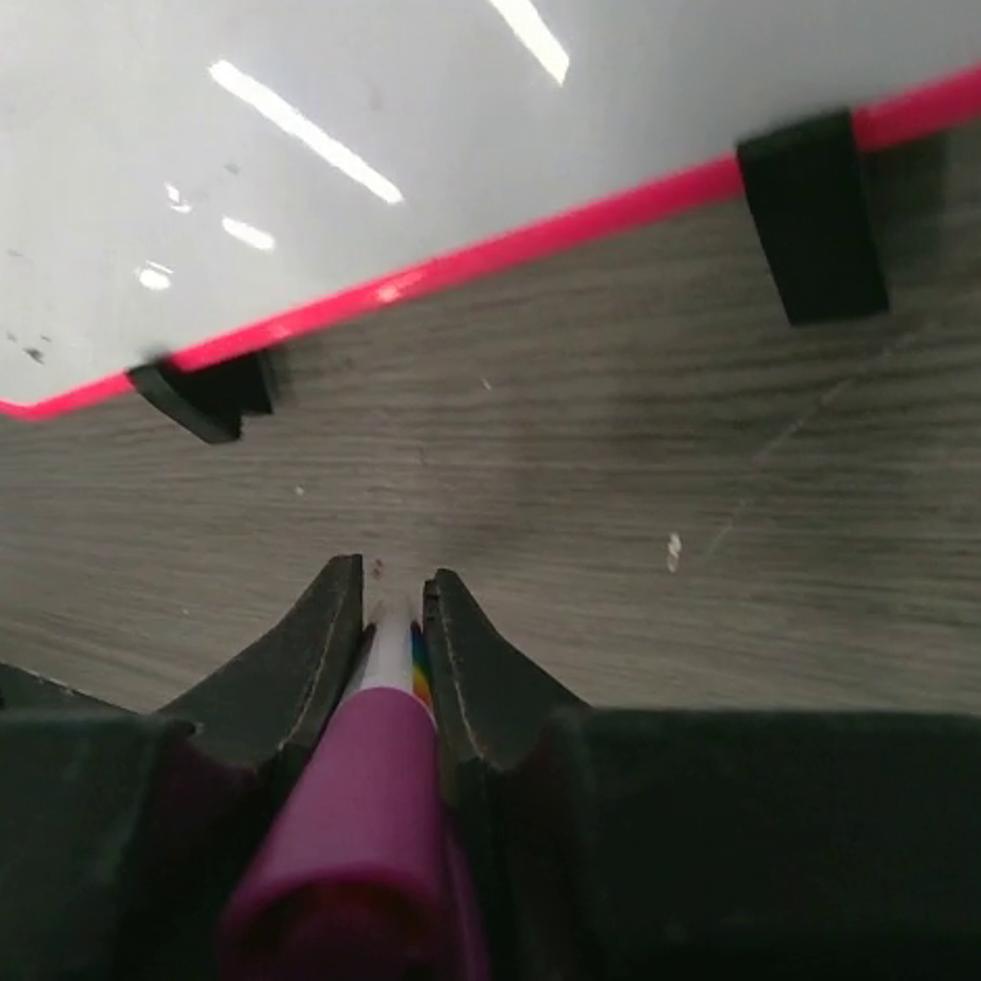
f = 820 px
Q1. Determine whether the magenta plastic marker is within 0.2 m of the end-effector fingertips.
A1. yes

